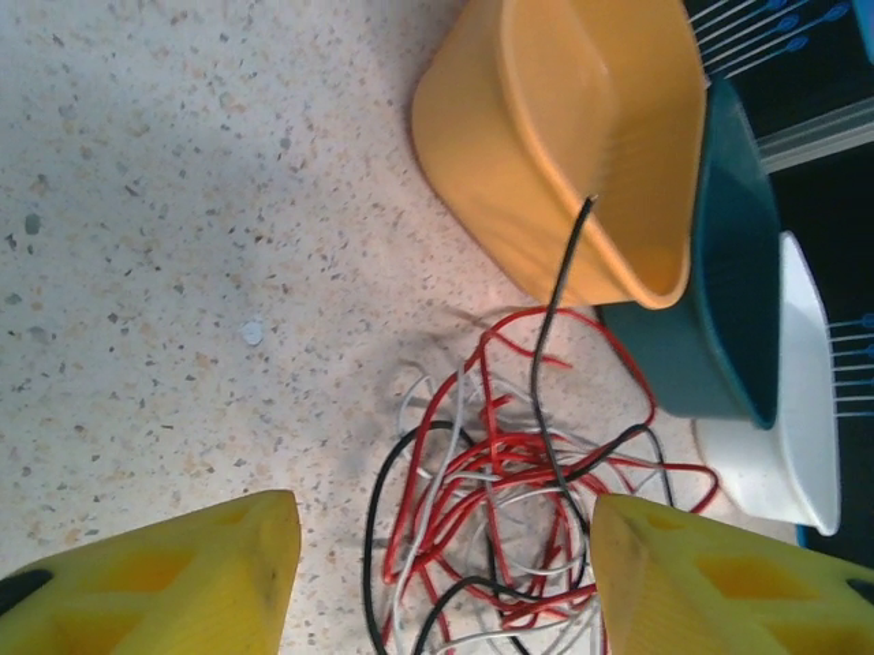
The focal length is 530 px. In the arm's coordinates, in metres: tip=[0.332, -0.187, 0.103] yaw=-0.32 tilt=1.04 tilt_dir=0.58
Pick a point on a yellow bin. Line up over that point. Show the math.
Yellow bin: at (551, 103)
Spot straight below the gripper: (217, 500)
Error right in the image ≈ 0.177 m
Error up in the image ≈ 0.230 m
Image right, in the arm's axes = (cos(yaw), sin(yaw)) = (cos(-0.32), sin(-0.32)) = (0.949, -0.315)
Image up, in the arm's axes = (-sin(yaw), cos(yaw)) = (0.315, 0.949)
Move = error right × image right + error up × image up = 0.177 × (0.949, -0.315) + 0.230 × (0.315, 0.949) = (0.240, 0.163) m
Target = tip + move = (0.332, -0.187) + (0.240, 0.163) = (0.572, -0.024) m
Distance to move = √(0.240² + 0.163²) = 0.290 m
Lined up to begin with (within 0.02 m)? 0.290 ≥ 0.02, so no
